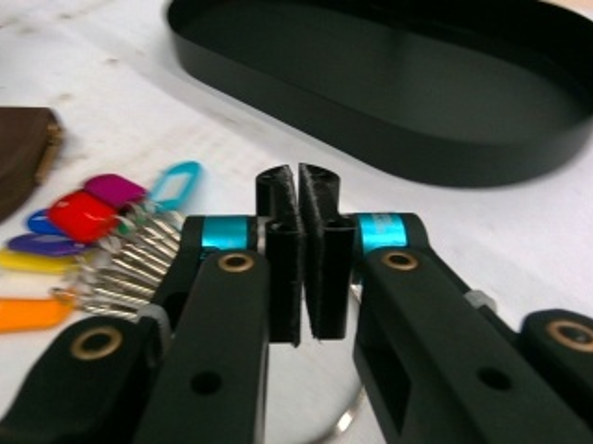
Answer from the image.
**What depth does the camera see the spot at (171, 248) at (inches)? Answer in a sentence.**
That's 6.8 inches.

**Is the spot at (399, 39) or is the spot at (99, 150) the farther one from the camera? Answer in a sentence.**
That would be the spot at (399, 39).

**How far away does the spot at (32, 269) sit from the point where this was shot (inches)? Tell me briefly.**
Depth: 6.9 inches.

